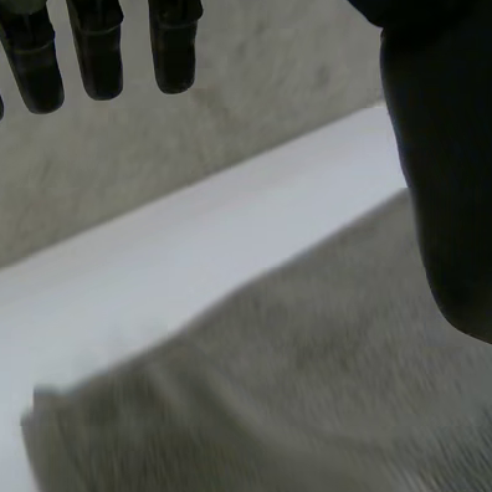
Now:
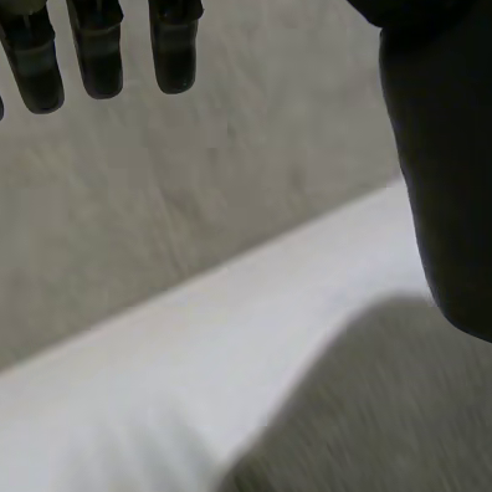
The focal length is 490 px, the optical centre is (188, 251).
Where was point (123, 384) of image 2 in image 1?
[161, 256]
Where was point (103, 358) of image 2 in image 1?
[137, 239]
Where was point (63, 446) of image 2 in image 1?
[111, 303]
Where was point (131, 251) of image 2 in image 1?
[159, 144]
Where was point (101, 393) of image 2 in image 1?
[140, 263]
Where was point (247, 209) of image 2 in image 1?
[272, 108]
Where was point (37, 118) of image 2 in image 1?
hidden
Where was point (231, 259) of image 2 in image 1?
[255, 157]
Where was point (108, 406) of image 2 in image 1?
[149, 272]
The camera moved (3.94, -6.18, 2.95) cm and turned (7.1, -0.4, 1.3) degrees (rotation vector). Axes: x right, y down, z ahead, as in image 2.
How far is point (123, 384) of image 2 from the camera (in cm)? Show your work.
Same point in image 1: (161, 256)
Lens distortion: small
Corrected for the turn = (161, 256) rotated by (-7.1, 0.4, -1.3) degrees = (165, 318)
Disparity in y = 318 − 384 = -66 px
Pixels from centre = 318 − 251 = 67 px
Depth = (focal length × move down − pixels from centre × move ahead) ÷ disparity = (490 × (-6.18) − 67 × 2.95) ÷ (-66) = (-3028.2 − 197.65) ÷ (-66) = -3225.85 ÷ (-66) = 48.9 cm
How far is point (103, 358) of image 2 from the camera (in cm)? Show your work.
Same point in image 1: (137, 239)
Lens distortion: small
Corrected for the turn = (137, 239) rotated by (-7.1, 0.4, -1.3) degrees = (141, 301)
Disparity in y = 301 − 358 = -57 px
Pixels from centre = 301 − 251 = 50 px
Depth = (focal length × move down − pixels from centre × move ahead) ÷ disparity = (490 × (-6.18) − 50 × 2.95) ÷ (-57) = (-3028.2 − 147.5) ÷ (-57) = -3175.7 ÷ (-57) = 55.7 cm
